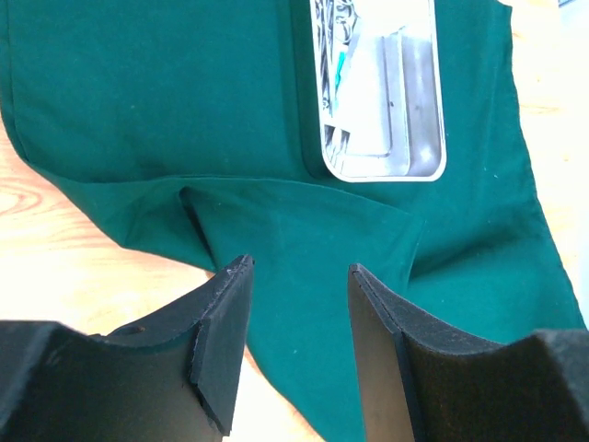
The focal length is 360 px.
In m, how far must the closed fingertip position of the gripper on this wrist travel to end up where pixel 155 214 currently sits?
0.17

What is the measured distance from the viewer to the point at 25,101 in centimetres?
23.7

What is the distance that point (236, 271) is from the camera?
125 millimetres

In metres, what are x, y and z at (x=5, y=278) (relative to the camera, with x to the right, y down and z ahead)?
(-0.191, 0.035, 0.229)

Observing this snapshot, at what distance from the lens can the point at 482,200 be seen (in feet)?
1.57

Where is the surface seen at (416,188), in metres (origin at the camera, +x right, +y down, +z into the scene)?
(0.136, -0.042, 0.420)

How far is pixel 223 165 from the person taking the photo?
11.99 inches

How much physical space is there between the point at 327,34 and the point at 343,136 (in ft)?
0.33

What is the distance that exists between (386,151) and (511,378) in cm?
37.9

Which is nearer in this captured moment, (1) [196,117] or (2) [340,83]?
(1) [196,117]

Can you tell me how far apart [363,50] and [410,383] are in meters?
0.39

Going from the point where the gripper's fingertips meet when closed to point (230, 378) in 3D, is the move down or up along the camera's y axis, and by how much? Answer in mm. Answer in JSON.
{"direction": "down", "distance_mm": 29}

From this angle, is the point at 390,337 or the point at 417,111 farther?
the point at 417,111

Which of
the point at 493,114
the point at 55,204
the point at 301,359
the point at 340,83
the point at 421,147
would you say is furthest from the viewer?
the point at 493,114

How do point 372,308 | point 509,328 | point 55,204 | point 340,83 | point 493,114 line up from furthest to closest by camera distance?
1. point 493,114
2. point 509,328
3. point 340,83
4. point 55,204
5. point 372,308

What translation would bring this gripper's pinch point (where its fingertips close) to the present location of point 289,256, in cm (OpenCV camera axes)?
(-0.9, 1.1, 18.4)

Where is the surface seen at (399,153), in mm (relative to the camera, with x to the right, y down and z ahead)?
(113, -80, 407)

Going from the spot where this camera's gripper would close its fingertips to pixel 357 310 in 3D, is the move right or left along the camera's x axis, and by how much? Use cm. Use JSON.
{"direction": "right", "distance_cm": 2.0}

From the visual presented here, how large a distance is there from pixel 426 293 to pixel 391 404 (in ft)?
1.18

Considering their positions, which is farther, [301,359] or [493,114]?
[493,114]

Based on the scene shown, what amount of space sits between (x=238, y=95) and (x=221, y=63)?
1.15 inches

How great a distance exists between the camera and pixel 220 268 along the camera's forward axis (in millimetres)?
297

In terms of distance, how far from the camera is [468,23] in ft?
1.60

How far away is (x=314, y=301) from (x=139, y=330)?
272mm

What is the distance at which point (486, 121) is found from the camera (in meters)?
0.49

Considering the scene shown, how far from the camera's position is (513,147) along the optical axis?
51.9 cm

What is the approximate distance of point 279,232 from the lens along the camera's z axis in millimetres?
329
